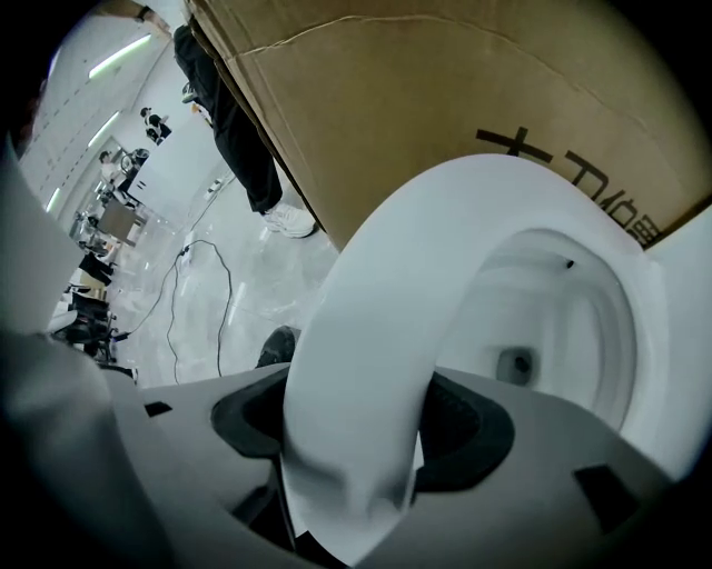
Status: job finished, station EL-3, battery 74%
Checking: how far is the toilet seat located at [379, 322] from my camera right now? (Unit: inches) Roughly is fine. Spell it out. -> three inches
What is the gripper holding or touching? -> A white toilet seat
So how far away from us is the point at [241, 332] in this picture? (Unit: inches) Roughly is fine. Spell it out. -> twenty-two inches
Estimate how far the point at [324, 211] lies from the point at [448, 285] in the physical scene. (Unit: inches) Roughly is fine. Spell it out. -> nine inches
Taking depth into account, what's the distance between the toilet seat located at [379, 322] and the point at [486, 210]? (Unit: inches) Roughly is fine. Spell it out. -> three inches
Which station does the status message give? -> EL-3
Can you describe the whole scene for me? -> A gripper with black fingers is around the rim-shaped seat of a white toilet, with the bowl open beside it. A large cardboard box with dark printed characters stands behind the toilet, and someone in dark trousers and white shoes is next to it. Further back is a bright room with strip lights, cables on a shiny floor, and more people and equipment.
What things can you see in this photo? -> A white toilet, a large cardboard box, black gripper fingers, black cables on the floor, and people in a bright room.
